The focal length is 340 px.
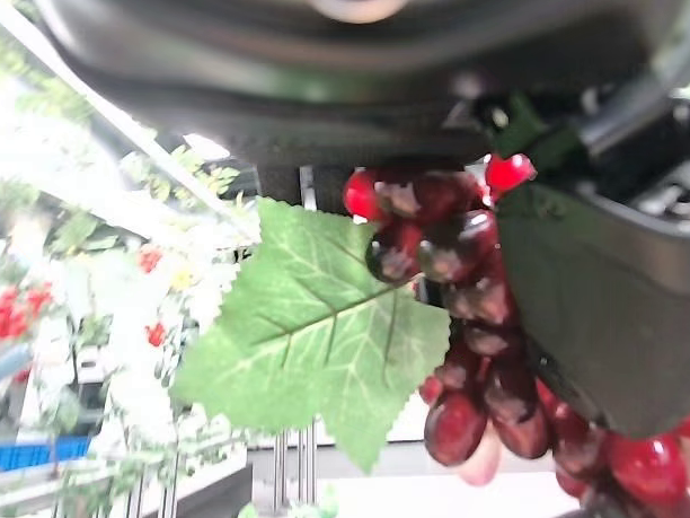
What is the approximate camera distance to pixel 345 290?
0.375ft

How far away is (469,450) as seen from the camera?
0.355 feet

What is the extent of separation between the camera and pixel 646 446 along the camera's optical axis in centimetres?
7.8

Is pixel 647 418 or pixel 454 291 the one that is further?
pixel 454 291

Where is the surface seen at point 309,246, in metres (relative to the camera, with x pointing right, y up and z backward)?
(-0.012, 0.004, -0.112)

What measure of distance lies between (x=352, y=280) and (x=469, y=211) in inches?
1.72

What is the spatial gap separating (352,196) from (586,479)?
10.4cm

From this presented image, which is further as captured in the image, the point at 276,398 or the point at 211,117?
the point at 276,398

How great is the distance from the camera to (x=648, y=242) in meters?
0.049

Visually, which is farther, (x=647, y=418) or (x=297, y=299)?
(x=297, y=299)

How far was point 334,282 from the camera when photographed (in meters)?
0.114

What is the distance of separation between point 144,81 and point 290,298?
7.2 centimetres

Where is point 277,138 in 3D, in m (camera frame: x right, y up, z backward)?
(-0.013, 0.024, -0.069)

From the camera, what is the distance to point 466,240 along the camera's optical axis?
87 millimetres

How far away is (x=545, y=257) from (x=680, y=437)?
0.060 meters

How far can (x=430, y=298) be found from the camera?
0.386 feet

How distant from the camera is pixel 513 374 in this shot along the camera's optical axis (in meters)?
0.094

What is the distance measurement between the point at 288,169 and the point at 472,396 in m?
0.095

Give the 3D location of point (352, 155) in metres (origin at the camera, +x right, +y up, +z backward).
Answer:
(0.002, 0.023, -0.078)

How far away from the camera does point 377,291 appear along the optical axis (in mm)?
115

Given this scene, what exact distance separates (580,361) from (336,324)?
69 mm
